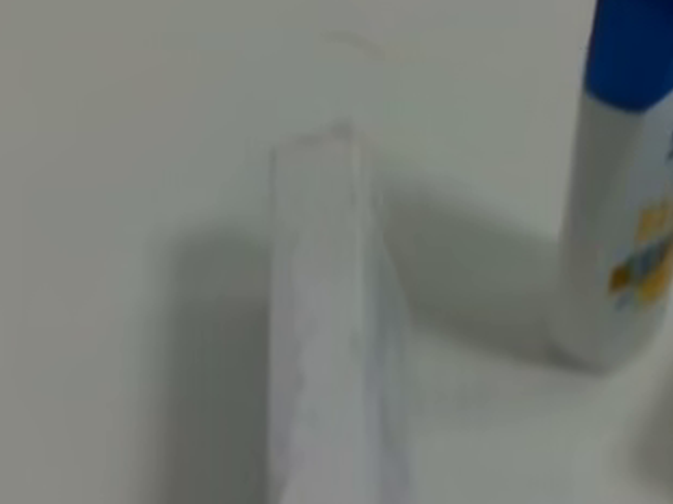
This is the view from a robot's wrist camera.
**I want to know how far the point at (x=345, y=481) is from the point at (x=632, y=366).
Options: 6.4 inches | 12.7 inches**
6.4 inches

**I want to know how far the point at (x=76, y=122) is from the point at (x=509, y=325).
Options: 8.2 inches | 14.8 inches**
8.2 inches

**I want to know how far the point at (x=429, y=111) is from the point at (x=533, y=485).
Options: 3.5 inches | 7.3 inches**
7.3 inches

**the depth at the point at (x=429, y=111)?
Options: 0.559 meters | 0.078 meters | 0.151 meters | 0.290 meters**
0.559 meters

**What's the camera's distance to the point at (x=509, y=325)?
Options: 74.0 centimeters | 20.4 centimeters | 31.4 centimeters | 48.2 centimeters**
48.2 centimeters

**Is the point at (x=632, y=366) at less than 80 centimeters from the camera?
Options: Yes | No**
Yes

